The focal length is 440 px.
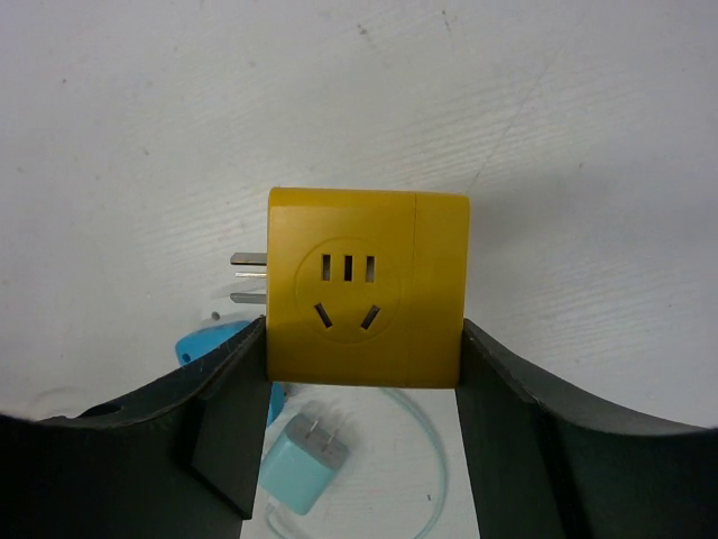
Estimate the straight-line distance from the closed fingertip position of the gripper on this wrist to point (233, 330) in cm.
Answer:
12.5

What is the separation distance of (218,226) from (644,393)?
0.259 meters

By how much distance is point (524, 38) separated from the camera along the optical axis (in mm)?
211

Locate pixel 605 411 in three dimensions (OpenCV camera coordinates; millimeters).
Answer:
(39, 22, 71)

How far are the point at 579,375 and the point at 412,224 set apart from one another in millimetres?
167

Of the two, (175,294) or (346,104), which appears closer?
(346,104)

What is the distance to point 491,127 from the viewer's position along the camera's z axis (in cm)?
22.2

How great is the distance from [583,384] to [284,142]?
0.698 ft

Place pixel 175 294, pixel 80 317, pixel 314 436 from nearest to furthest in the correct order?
pixel 314 436
pixel 175 294
pixel 80 317

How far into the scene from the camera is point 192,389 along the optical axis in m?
0.086

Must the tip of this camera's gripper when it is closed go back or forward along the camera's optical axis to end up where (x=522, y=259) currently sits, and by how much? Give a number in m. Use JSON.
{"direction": "forward", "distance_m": 0.082}

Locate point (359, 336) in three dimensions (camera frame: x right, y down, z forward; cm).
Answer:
(-0.2, 1.7, 12.5)

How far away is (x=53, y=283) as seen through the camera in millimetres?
317

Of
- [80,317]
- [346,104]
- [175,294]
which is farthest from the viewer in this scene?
[80,317]

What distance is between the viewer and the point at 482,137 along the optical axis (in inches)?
8.84

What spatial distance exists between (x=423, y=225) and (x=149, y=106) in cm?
23.0

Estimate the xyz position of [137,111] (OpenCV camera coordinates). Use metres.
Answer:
(-0.144, -0.103, 0.272)

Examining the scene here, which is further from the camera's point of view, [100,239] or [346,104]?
[100,239]

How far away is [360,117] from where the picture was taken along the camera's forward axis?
0.238 m

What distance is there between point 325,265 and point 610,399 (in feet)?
0.627

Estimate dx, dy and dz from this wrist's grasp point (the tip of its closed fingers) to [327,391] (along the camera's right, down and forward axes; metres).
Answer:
(-0.024, 0.054, 0.126)

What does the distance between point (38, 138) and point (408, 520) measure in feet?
1.156

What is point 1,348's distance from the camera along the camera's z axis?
34.4 centimetres

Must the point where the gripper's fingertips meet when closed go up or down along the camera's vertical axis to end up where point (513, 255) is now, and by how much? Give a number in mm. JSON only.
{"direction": "up", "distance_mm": 29}

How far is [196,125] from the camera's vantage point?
263 mm

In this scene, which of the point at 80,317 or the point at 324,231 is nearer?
the point at 324,231

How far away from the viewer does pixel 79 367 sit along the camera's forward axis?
0.326m
